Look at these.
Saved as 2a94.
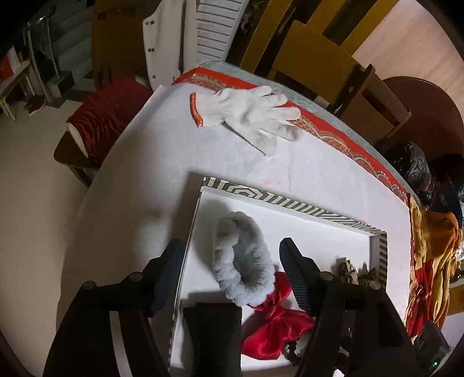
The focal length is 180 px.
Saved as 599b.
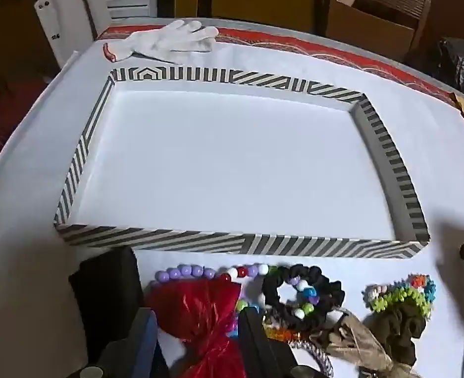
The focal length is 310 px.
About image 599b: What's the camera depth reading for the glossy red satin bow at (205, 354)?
roughly 17.4 centimeters

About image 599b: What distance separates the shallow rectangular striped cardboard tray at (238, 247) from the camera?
roughly 23.4 centimeters

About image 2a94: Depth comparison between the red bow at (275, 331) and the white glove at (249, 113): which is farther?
the white glove

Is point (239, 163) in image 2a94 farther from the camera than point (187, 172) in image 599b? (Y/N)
N

